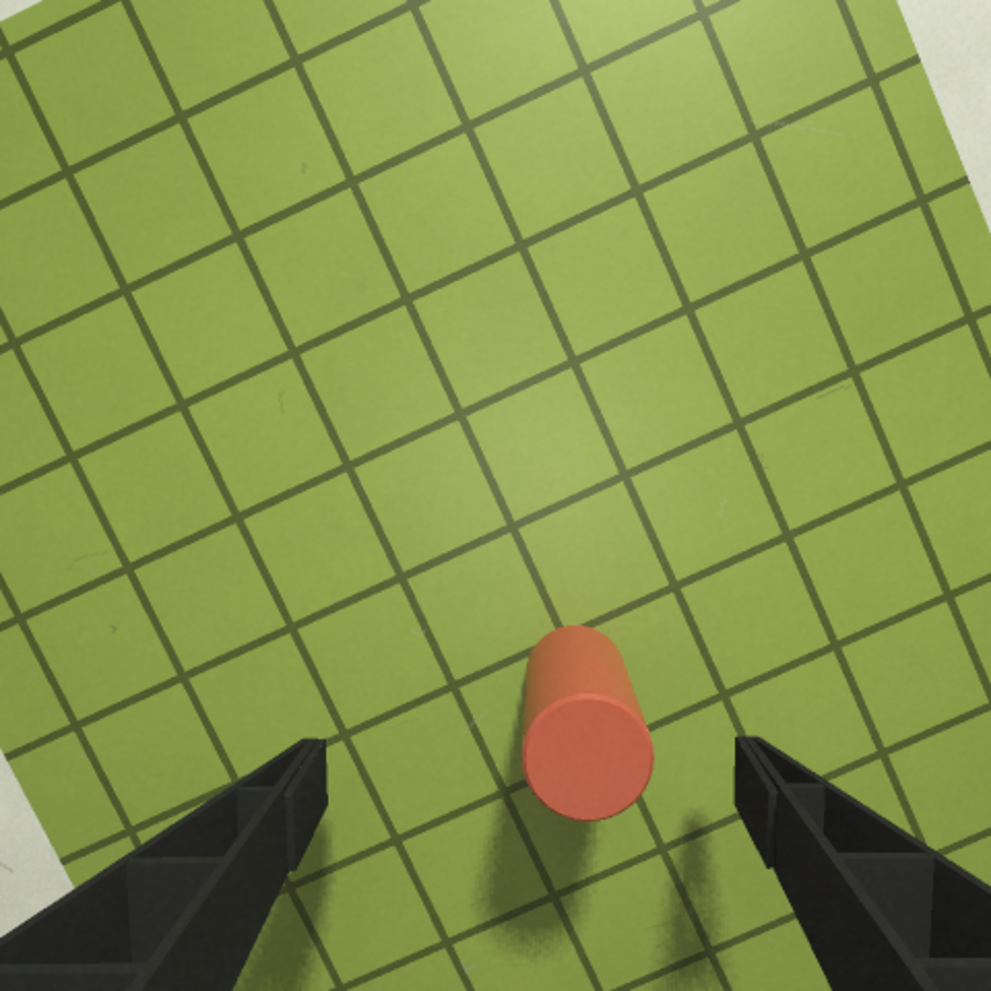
to point at the cylinder how must the gripper move in left right and up down
Give it in cm. Reply in plain English.
Translate 0.9 cm to the right and 1.9 cm up.
How far is point (275, 750) from my fingertips in cm? Reply in plain English.
Around 6.9 cm, I'd say.
What's the horizontal offset of point (420, 461) from the tool tip in this view in cm? Reply in plain English.
2.6 cm to the left, roughly.
In the direction the fingers point, how far is point (420, 461) ahead of the jaws in cm? Reply in plain English.
3.0 cm ahead.
